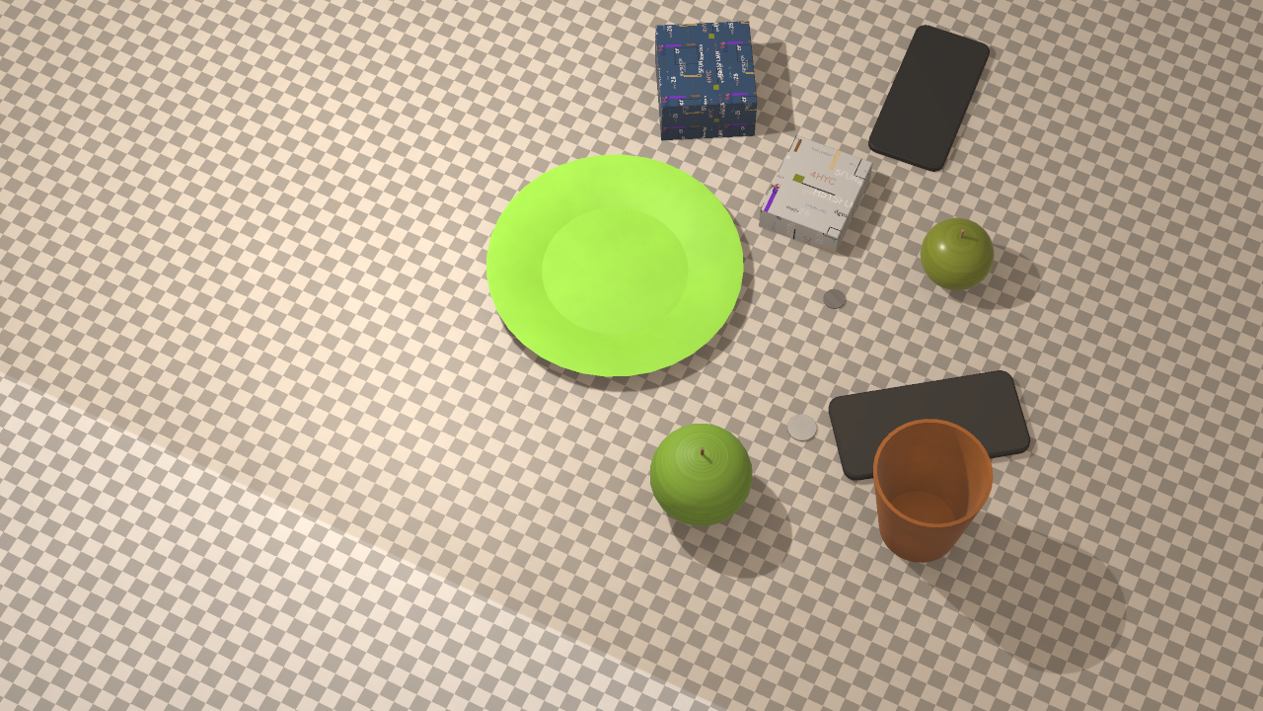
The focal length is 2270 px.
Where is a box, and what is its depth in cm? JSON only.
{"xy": [815, 195], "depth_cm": 194.4}
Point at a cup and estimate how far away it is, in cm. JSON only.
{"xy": [928, 487], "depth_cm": 183.4}
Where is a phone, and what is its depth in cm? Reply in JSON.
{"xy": [928, 98], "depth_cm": 201.6}
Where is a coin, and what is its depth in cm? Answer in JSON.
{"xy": [834, 298], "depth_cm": 192.7}
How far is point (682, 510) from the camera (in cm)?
178.3
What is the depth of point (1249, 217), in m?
1.97
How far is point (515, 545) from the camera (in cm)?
182.3
